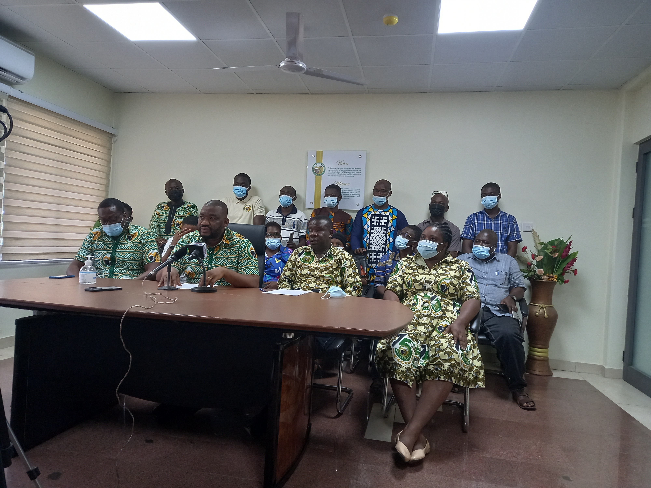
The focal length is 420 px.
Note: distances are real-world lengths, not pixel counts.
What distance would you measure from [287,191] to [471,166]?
6.37ft

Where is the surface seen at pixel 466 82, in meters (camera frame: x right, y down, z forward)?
(1.39, -1.59, 4.12)

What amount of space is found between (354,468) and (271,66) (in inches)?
104

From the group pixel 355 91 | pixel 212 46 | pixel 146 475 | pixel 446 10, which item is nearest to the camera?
pixel 146 475

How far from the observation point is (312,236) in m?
2.81

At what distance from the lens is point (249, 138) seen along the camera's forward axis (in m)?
4.83

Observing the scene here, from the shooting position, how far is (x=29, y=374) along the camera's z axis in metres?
1.93

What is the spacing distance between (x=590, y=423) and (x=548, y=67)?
2.89 m

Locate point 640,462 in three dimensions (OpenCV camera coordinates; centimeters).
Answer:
(157, 109, 209)

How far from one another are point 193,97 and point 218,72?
35.5 inches

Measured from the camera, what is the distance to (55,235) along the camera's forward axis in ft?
14.0

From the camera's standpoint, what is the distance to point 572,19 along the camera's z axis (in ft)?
9.54

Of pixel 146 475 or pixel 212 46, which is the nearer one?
pixel 146 475

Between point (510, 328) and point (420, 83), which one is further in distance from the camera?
point (420, 83)

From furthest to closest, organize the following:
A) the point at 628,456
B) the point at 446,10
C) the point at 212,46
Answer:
1. the point at 212,46
2. the point at 446,10
3. the point at 628,456

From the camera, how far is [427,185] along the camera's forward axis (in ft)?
14.6

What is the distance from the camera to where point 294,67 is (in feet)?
10.3

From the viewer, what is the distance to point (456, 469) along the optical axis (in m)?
1.94

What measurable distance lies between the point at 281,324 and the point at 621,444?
7.09ft

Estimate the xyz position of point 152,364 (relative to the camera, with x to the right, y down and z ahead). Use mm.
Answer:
(-899, 627, 2174)

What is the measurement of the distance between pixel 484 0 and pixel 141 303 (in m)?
2.82

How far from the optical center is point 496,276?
3.41 m

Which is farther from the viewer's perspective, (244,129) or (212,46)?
(244,129)
